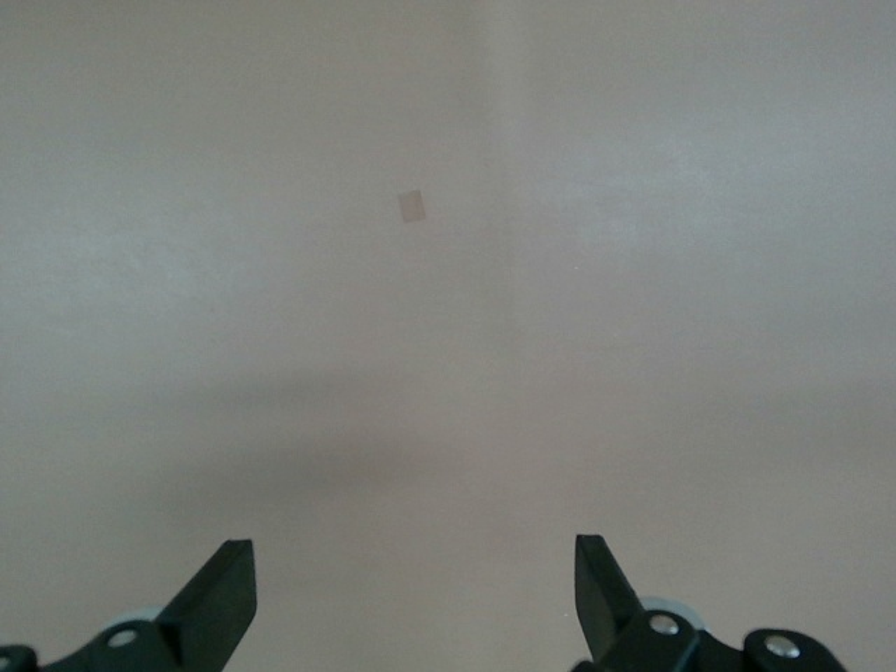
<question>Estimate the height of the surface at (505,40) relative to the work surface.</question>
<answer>0.000 m</answer>
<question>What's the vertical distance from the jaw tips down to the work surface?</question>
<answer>0.403 m</answer>
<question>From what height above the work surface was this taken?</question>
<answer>0.557 m</answer>
